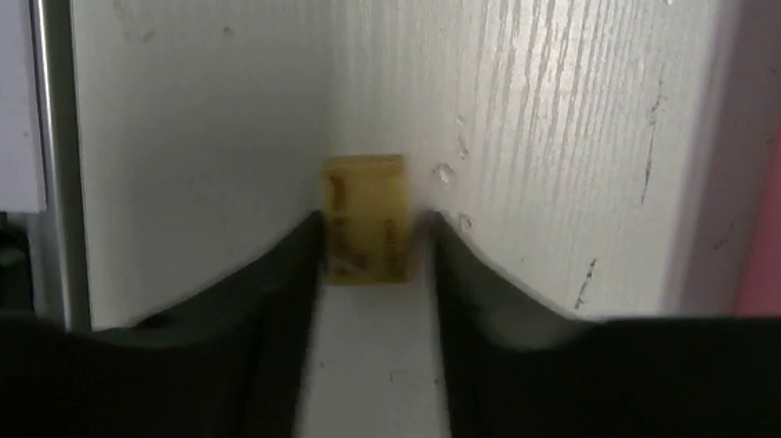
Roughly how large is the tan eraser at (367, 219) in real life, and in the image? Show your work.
Real span ≈ 3.4 cm
Opposite edges: (363, 156), (372, 284)
Span in the image = √((372 - 363)² + (284 - 156)²) = 128 px
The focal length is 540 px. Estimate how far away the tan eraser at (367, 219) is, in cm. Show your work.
Depth = focal length · real span / span in the image = 540 · 3.4 / 128 = 14.3 cm
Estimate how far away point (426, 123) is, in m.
0.143
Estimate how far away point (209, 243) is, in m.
0.151
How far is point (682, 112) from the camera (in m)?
0.142
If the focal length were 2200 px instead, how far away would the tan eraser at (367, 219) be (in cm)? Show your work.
Depth = focal length · real span / span in the image = 2200 · 3.4 / 128 = 58.4 cm
